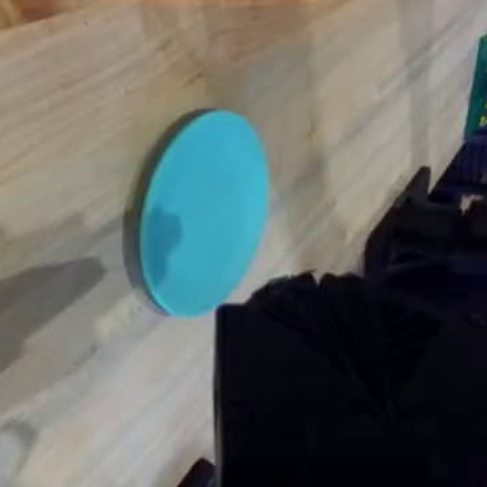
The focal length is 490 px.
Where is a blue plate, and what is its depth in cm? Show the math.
Pixel: (206, 198)
Opposite edges: (174, 314), (234, 114)
Apparent size = √((234 - 174)² + (314 - 114)²) = 209 px
Physical size ≈ 11.3 cm
Distance from the camera = focal length · physical size / apparent size = 490 · 11.3 / 209 = 26.5 cm
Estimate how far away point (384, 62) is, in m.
0.46
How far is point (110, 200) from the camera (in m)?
0.22
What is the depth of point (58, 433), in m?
0.23
